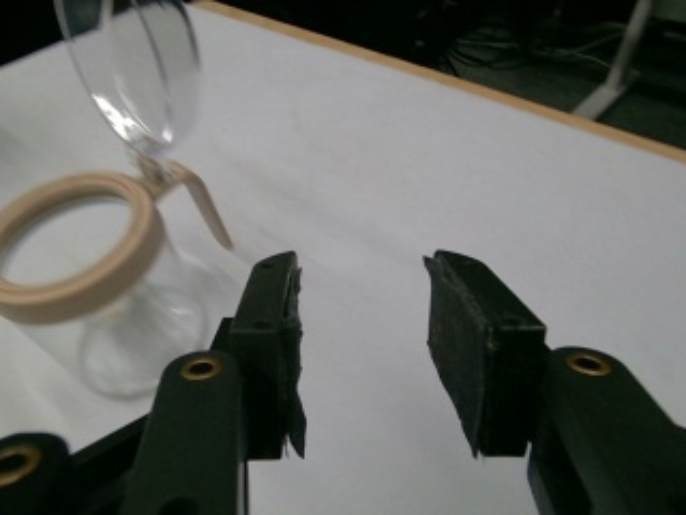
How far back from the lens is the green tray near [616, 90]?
I can't spot any green tray.
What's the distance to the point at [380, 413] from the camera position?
Approximately 9.1 inches.
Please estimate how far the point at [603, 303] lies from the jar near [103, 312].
Approximately 10.2 inches.
